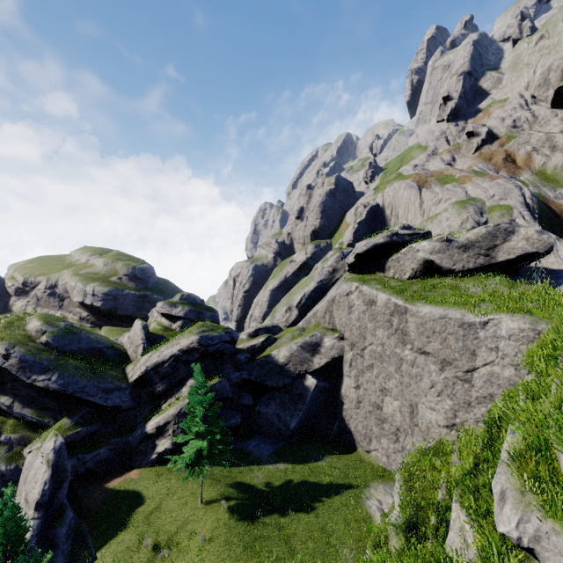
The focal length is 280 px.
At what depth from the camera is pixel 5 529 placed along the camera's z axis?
33.4 ft

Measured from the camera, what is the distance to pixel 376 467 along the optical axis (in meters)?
26.8

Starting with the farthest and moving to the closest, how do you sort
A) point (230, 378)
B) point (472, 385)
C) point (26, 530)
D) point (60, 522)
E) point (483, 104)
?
1. point (483, 104)
2. point (230, 378)
3. point (60, 522)
4. point (472, 385)
5. point (26, 530)

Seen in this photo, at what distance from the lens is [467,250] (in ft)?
93.1

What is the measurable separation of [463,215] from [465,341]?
2782cm

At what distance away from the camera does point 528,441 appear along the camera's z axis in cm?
735

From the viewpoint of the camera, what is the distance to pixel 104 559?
19328mm

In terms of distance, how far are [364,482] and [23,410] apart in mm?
33243

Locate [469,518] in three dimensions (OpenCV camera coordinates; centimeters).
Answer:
(734, 927, 1101)

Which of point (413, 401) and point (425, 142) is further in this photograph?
point (425, 142)

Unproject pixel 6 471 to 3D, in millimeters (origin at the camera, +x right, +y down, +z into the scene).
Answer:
(-23743, 16373, 24312)

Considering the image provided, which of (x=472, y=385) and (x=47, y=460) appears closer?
(x=472, y=385)

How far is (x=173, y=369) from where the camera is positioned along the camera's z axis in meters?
29.2

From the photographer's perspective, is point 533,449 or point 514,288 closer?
point 533,449

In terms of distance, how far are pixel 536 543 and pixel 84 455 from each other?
33.2 m

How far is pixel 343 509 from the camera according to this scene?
70.2 feet

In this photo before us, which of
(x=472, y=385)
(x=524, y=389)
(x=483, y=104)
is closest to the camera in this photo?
(x=524, y=389)

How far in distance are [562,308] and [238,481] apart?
86.2 ft

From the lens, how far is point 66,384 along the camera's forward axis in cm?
2709

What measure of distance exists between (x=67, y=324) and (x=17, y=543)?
26.1 metres

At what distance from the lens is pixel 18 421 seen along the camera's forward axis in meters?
27.6

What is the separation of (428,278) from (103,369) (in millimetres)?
35532

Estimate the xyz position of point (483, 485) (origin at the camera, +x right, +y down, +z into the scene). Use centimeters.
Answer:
(839, 846, 1170)
